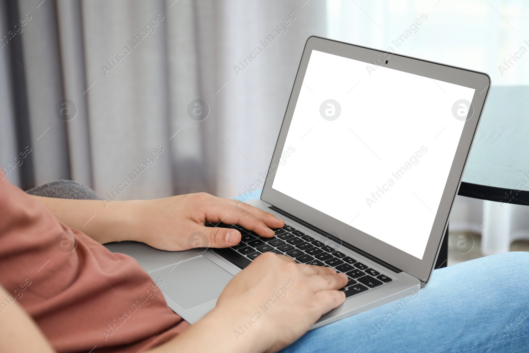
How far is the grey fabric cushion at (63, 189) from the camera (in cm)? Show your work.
Opposite edges: (25, 192), (99, 196)
Physical size ≈ 13.9 cm
Size in the image = √((99 - 25)² + (196 - 192)²) = 74 px
Focal length ≈ 450 px
Depth = focal length × physical size / size in the image = 450 × 13.9 / 74 = 84.5 cm
